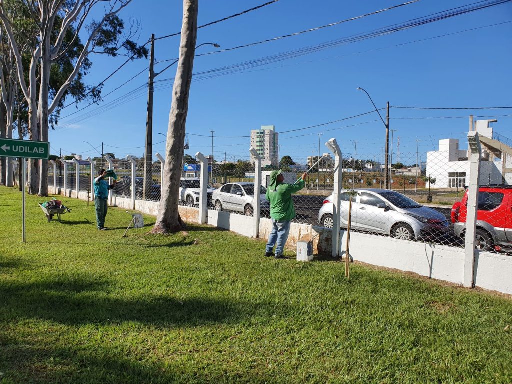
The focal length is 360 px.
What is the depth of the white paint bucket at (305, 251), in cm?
628.1
